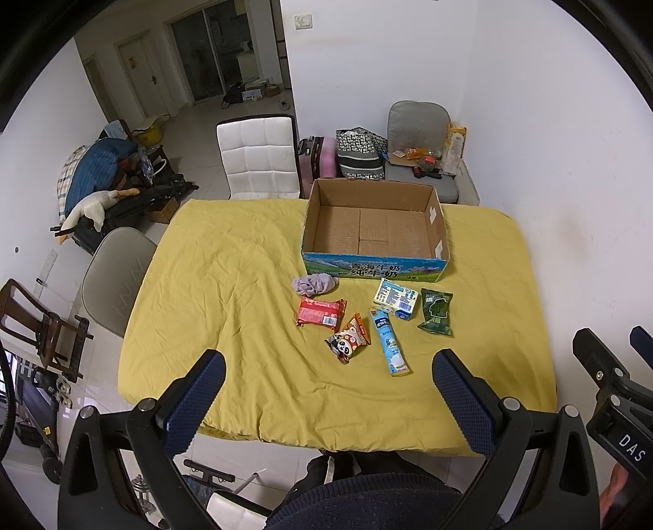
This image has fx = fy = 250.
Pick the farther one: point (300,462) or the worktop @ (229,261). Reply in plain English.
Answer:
Comparing the worktop @ (229,261) and point (300,462), the more distant object is point (300,462).
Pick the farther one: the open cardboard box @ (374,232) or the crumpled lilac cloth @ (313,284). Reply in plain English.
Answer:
Comparing the crumpled lilac cloth @ (313,284) and the open cardboard box @ (374,232), the more distant object is the open cardboard box.
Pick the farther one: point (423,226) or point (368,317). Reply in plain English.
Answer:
Comparing point (368,317) and point (423,226), the more distant object is point (423,226).
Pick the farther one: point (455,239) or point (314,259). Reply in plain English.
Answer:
Comparing point (314,259) and point (455,239), the more distant object is point (455,239).
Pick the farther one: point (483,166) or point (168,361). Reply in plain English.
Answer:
Comparing point (168,361) and point (483,166), the more distant object is point (483,166).
